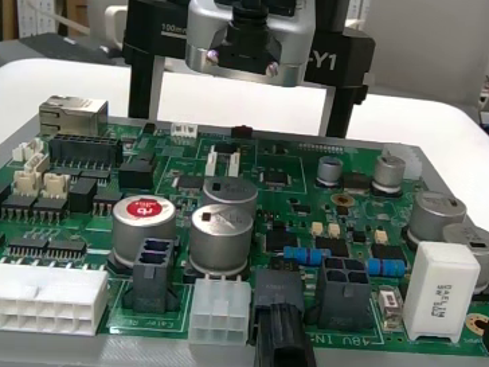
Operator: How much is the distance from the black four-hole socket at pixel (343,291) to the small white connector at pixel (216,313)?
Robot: 3.2 centimetres
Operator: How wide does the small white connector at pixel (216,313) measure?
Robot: 1.4 centimetres
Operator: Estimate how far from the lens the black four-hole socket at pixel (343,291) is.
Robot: 13.6 centimetres
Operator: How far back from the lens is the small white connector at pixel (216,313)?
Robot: 12.8 centimetres
